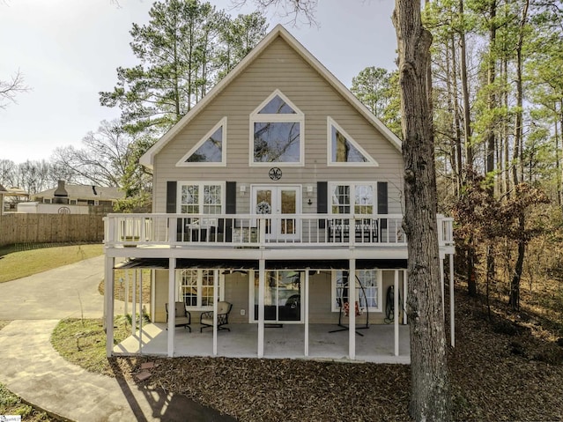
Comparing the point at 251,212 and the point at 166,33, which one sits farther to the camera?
the point at 166,33

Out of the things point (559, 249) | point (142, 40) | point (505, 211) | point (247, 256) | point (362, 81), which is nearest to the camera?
point (247, 256)

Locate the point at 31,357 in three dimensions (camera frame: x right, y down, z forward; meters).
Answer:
(-6.35, 3.71, 7.78)

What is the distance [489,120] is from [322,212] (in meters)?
7.61

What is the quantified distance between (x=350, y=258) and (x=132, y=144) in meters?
16.0

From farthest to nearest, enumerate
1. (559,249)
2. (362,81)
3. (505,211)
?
(362,81) > (559,249) > (505,211)

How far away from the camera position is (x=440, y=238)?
8.06 meters

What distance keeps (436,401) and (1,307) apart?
14726 mm

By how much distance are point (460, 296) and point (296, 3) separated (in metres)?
12.3

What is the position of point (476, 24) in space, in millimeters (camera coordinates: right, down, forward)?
(7771, -7456, 12216)

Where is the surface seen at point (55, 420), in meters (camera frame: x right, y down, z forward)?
(-4.08, 3.78, 5.52)

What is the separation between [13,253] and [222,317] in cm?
1910

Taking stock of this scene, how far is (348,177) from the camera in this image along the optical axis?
10.1m

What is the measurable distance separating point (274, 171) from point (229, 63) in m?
11.8

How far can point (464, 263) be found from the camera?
14645 mm

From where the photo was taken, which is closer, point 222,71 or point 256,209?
point 256,209

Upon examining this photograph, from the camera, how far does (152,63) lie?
17103 millimetres

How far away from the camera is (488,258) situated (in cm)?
1083

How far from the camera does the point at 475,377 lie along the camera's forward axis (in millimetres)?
7026

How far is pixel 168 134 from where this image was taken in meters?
10.0

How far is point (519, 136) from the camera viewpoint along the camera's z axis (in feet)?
38.3

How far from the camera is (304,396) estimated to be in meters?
6.03

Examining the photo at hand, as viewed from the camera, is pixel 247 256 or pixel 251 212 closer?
pixel 247 256
